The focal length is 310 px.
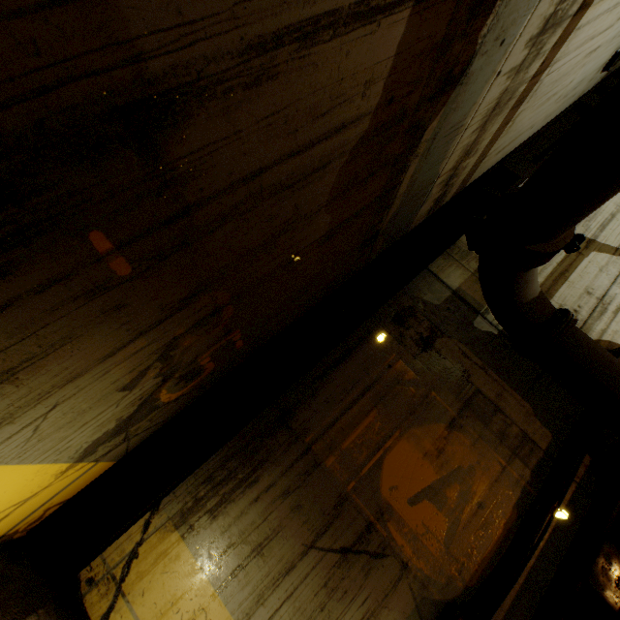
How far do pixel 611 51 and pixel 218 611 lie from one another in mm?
9024

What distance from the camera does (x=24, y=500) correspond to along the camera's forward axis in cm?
205

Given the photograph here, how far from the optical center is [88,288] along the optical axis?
117 cm

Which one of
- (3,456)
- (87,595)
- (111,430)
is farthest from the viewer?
(87,595)

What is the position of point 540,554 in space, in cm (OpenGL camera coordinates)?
(218, -231, -293)

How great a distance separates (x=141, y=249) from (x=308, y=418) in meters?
2.55

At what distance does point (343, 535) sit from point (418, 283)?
296 cm

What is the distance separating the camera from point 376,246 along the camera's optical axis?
358 centimetres

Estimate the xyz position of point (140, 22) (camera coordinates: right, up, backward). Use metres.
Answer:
(-0.40, 0.67, -0.73)

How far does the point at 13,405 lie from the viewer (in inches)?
52.8

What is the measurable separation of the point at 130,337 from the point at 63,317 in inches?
15.9

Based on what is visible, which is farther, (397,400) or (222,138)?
(397,400)

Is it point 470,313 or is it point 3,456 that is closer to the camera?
point 3,456

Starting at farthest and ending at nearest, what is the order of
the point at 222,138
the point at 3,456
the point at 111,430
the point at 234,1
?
the point at 111,430
the point at 3,456
the point at 222,138
the point at 234,1

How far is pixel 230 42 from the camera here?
892mm

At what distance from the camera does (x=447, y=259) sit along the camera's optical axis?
171 inches

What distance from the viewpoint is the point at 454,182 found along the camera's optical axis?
3992 mm

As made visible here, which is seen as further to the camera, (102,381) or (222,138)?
(102,381)

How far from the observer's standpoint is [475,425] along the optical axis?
3.39 meters

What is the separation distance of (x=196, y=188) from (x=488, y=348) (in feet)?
12.6

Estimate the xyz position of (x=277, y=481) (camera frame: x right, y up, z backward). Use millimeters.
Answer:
(-312, -1655, -2984)

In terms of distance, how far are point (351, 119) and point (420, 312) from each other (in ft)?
9.33

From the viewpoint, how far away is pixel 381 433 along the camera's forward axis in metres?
3.26
